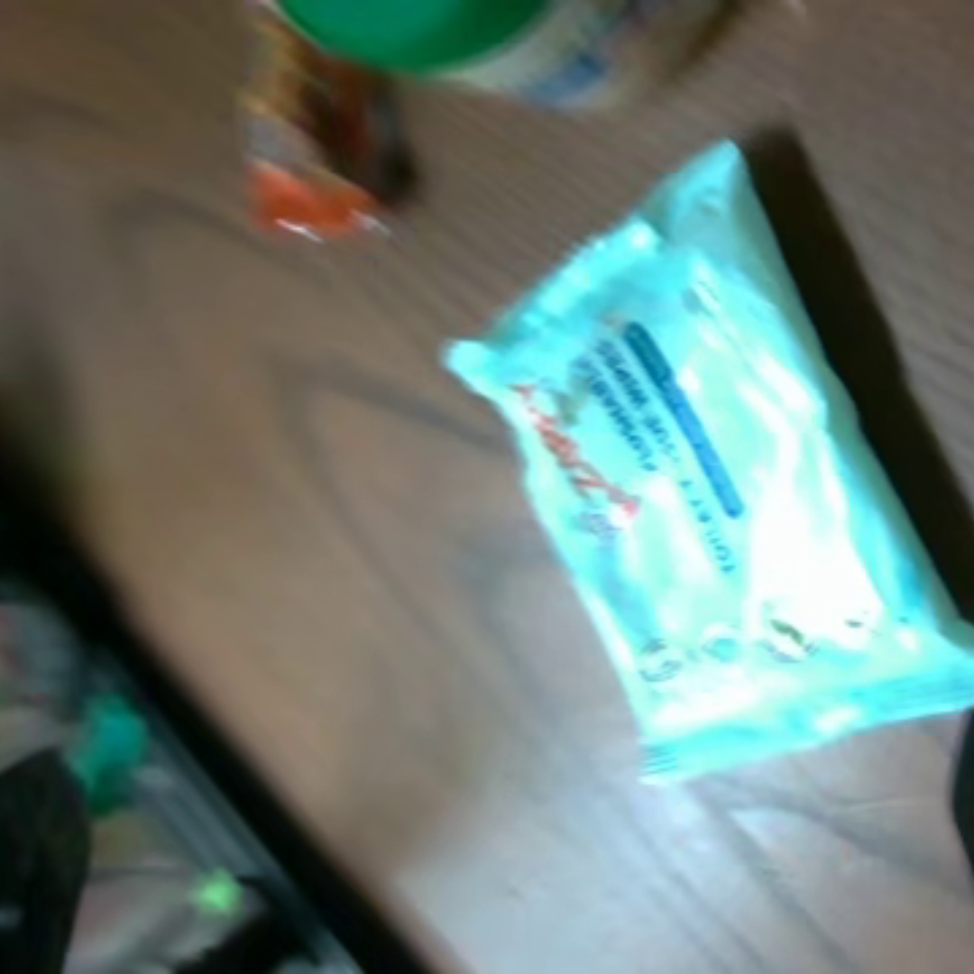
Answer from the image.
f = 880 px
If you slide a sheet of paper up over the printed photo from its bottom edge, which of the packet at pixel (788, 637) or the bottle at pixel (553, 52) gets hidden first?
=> The packet.
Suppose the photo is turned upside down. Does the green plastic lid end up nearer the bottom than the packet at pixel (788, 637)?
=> Yes.
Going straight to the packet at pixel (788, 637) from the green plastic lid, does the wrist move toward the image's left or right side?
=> Right.
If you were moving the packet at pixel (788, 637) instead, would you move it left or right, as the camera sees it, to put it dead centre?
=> Left.
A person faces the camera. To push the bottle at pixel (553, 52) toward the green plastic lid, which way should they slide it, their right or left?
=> Right.
